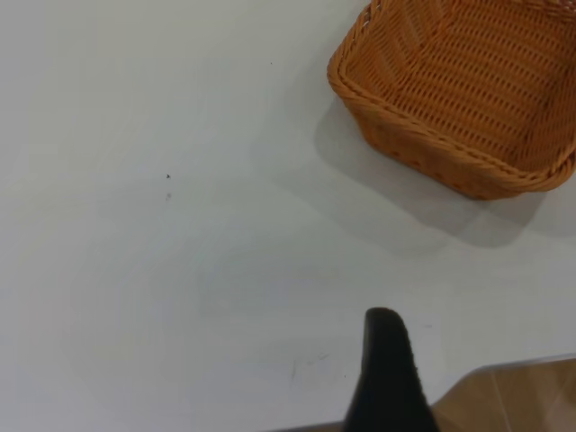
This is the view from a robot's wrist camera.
Query: Work out how much farther the basket at x=468, y=100 lies from the camera than the surface at x=452, y=171 does. Measure in inches.
Result: 3.0 inches
Query: is the surface at x=498, y=42 more distant from the lens than the surface at x=279, y=297
True or false?
Result: True
Query: Which of these is closer to the viewer: the surface at x=328, y=151 or the surface at x=341, y=291?
Result: The surface at x=341, y=291
Query: What's the length of the vector from the surface at x=279, y=297 to the basket at x=468, y=100 (inches)?
Result: 10.3 inches
Query: Work out how far the surface at x=90, y=207 is from the camera's viewpoint. Measure in inches.
Result: 19.2 inches
Query: Give the depth of the surface at x=262, y=276 relative to the camera. Measure in inches.
Result: 17.8 inches
